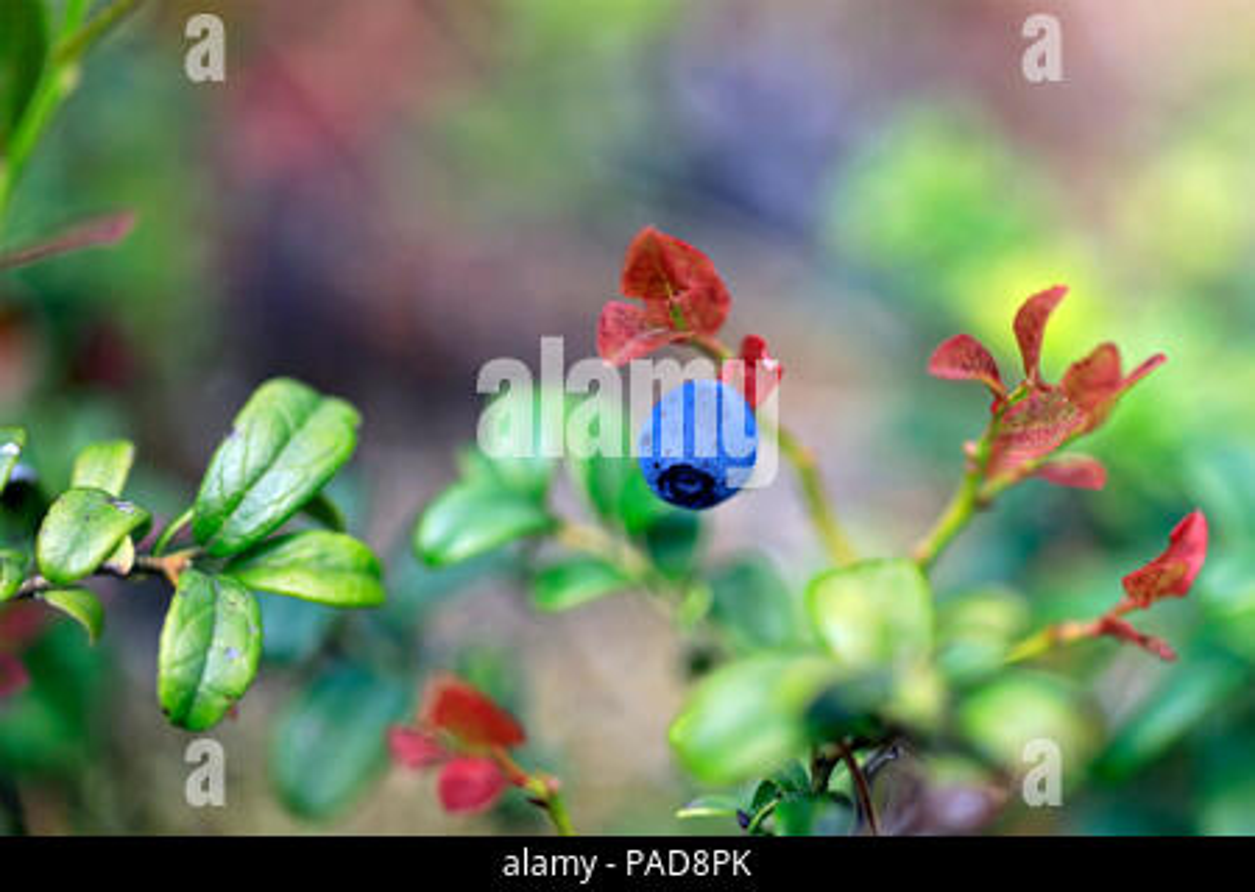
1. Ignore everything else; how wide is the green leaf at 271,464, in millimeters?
7 mm
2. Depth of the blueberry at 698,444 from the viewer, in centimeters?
12.2 cm
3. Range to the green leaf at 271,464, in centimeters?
12.5 cm
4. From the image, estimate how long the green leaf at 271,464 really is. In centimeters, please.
1.4 cm
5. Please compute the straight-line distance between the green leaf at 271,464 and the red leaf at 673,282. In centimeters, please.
3.1 cm
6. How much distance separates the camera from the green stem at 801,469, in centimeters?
13.7 cm
